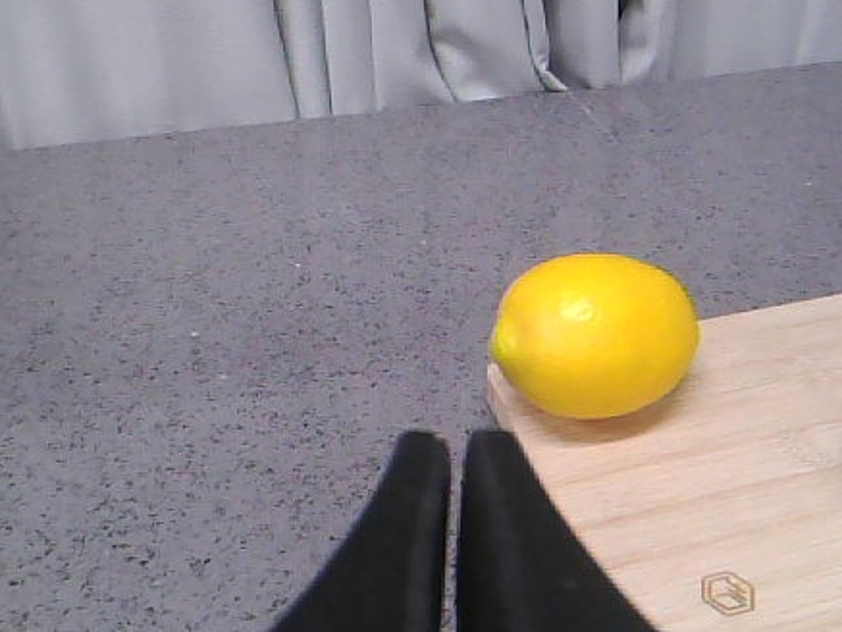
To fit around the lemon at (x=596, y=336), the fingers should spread 3.2 inches.
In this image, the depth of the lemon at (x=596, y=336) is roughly 13.5 inches.
